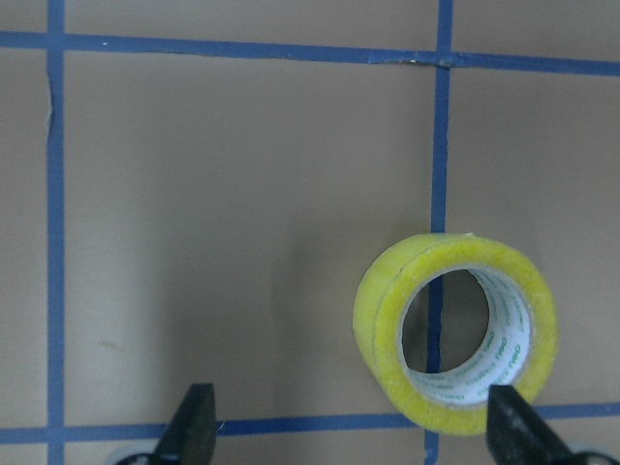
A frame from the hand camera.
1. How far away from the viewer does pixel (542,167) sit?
about 0.306 m
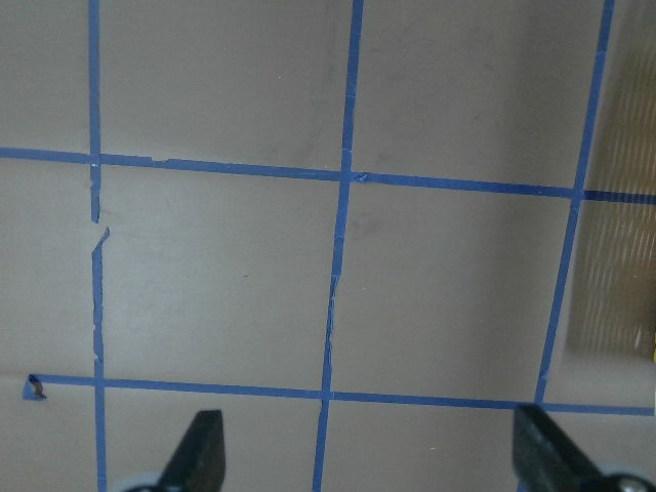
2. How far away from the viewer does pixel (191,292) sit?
about 0.495 m
